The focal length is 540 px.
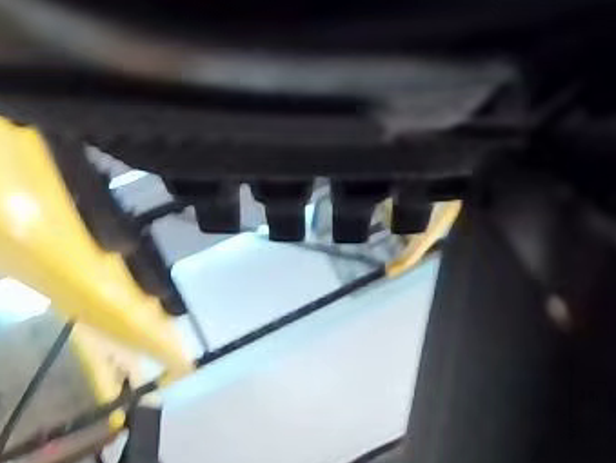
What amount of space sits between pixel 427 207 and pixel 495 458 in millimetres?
75

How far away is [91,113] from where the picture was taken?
0.175 feet

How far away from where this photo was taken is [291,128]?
5.5cm

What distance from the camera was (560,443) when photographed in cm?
4.4

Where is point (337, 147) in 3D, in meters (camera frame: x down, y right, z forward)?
(-0.009, 0.003, 0.060)

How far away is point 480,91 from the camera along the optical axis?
48mm

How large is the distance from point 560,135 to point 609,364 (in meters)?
0.020

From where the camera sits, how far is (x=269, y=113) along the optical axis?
52 millimetres

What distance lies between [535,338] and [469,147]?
0.022 metres

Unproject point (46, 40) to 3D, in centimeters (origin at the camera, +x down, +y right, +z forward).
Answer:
(-1.5, -2.1, 4.7)

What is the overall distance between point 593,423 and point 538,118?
0.027 m

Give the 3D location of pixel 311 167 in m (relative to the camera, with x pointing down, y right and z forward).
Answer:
(-0.008, 0.000, 0.067)

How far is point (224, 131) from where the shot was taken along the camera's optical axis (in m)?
0.056

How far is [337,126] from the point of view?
5.4 cm

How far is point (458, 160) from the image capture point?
61 mm

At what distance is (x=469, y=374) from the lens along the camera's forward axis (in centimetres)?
5.4

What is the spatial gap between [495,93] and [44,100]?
0.134ft
